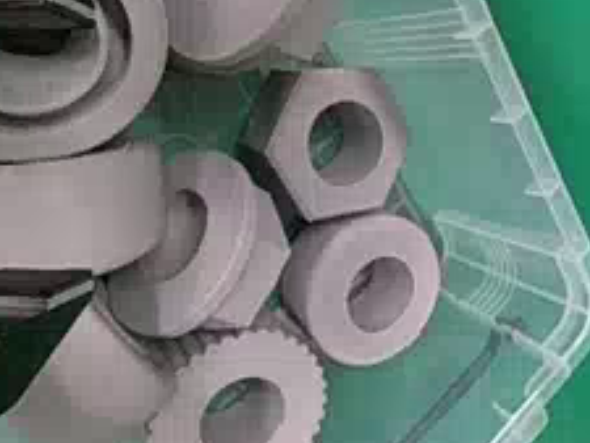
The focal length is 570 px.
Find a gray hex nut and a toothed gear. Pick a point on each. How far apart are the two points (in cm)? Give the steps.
Gray hex nut: at (339, 187), depth ~ 33.3 cm
Toothed gear: at (266, 428), depth ~ 33.8 cm
Offset in the image plane ~ 15.2 cm
Depth offset = 33.8 - 33.3 = 0.5 cm
Straight-line distance = sqrt(offset in the image plane**2 + depth offset**2) = sqrt(15.2**2 + 0.5**2) = 15.2 cm
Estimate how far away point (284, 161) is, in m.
0.313
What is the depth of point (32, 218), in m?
0.219
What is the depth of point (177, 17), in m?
0.249
